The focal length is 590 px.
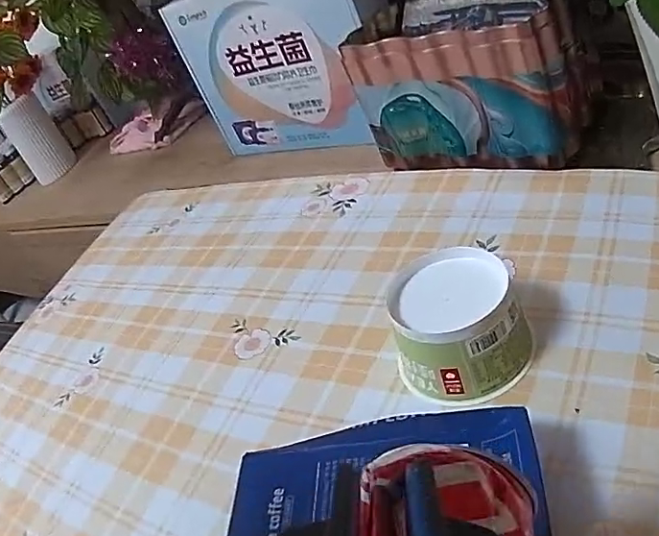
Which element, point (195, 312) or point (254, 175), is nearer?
point (195, 312)

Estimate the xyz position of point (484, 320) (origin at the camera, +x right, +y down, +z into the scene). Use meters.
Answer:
(0.081, 0.027, 0.301)

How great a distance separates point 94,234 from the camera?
0.936 meters

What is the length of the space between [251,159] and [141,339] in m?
0.359

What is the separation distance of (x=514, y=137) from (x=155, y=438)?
1.248 feet

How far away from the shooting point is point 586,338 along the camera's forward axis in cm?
32.7

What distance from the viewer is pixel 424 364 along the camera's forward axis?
1.057 ft

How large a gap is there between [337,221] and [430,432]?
0.280 metres

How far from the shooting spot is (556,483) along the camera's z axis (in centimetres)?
26.5

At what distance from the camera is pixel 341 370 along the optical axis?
0.383 metres

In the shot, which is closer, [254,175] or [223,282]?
[223,282]

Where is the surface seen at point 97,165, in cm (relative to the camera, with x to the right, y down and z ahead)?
(-45.8, -20.9, 109.7)

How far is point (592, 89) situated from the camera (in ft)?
1.746

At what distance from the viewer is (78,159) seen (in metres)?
1.203

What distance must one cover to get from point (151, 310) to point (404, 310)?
0.945 feet

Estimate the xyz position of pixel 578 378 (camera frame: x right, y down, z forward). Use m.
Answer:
(0.140, 0.060, 0.308)

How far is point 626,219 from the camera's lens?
39.3 cm

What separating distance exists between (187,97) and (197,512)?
828 mm

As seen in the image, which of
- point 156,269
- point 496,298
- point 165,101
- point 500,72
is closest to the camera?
point 496,298

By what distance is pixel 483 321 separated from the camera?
0.987 feet

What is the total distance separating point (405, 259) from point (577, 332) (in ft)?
0.504

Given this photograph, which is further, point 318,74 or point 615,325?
point 318,74

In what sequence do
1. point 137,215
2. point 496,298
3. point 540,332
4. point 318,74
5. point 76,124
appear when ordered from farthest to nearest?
1. point 76,124
2. point 137,215
3. point 318,74
4. point 540,332
5. point 496,298
